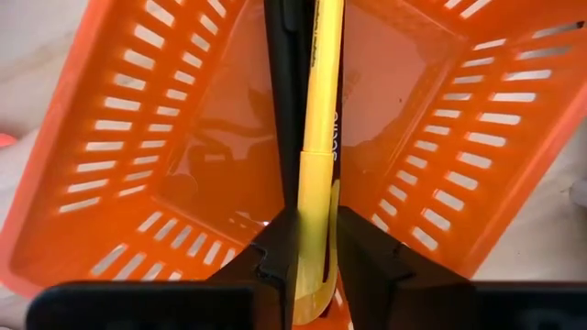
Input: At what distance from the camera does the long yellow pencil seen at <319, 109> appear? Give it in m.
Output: 0.097m
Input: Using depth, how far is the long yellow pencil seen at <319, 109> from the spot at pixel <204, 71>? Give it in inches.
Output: 2.0in
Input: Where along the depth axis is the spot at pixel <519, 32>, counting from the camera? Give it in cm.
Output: 9.7cm
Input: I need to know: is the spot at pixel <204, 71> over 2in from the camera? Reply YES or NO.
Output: YES
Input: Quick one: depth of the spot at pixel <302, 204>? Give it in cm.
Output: 9.8cm
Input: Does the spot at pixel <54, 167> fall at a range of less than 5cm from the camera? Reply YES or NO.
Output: NO
